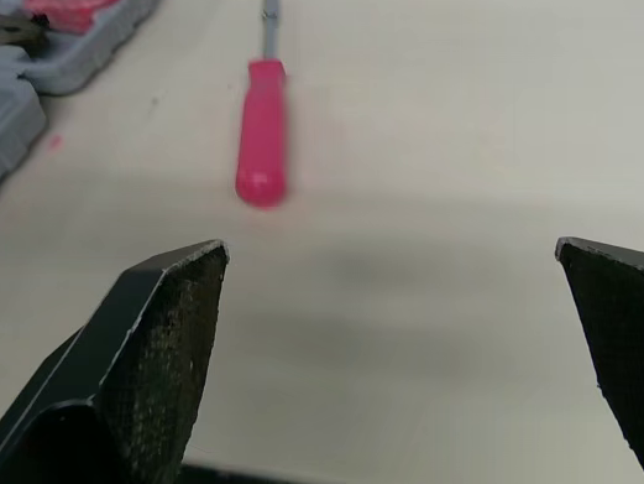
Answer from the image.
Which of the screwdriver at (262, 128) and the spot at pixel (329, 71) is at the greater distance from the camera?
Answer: The spot at pixel (329, 71).
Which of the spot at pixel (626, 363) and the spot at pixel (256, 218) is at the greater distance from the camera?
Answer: The spot at pixel (256, 218).
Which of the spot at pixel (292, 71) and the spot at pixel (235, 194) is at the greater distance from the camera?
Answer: The spot at pixel (292, 71).
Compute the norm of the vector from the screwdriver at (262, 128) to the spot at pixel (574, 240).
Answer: About 15.5 cm.
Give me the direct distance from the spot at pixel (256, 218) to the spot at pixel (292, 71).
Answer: About 10.3 cm.
